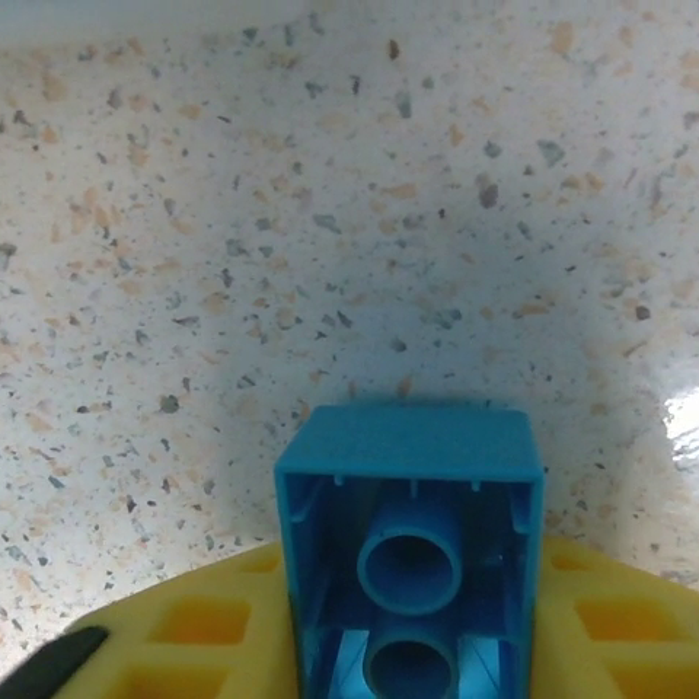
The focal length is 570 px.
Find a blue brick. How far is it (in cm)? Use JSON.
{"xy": [411, 503], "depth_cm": 7.5}
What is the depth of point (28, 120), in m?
0.087
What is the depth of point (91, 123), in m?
0.085
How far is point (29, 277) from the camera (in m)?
0.094
